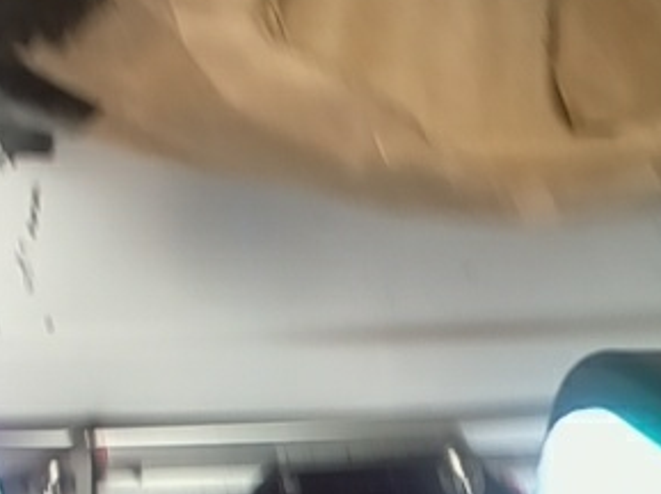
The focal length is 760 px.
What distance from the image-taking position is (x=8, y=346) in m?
0.253

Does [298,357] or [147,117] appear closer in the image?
[147,117]

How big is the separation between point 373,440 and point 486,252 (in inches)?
2.94

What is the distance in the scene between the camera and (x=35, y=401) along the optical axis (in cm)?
25.5

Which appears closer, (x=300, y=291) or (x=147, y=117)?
(x=147, y=117)

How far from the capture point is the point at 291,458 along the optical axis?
0.264 metres

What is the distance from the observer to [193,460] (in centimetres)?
26.2

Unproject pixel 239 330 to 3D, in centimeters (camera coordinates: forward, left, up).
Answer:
(26.1, 3.1, -2.9)

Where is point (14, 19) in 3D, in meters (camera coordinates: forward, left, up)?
(0.138, 0.061, 0.044)

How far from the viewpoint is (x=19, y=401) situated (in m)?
0.255

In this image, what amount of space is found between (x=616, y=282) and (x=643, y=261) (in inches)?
0.49

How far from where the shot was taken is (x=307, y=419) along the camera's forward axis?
10.45 inches

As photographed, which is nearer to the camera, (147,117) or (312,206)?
(147,117)

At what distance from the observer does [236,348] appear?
0.262m

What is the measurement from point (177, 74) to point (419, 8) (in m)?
0.155

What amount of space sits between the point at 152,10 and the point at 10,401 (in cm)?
17.4

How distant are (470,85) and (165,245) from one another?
4.86 inches

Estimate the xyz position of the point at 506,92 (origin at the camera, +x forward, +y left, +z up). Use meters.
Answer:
(0.278, -0.064, 0.056)

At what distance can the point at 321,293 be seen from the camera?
0.264 metres

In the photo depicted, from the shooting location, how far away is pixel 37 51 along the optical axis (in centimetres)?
14.5

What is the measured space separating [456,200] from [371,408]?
0.431 ft
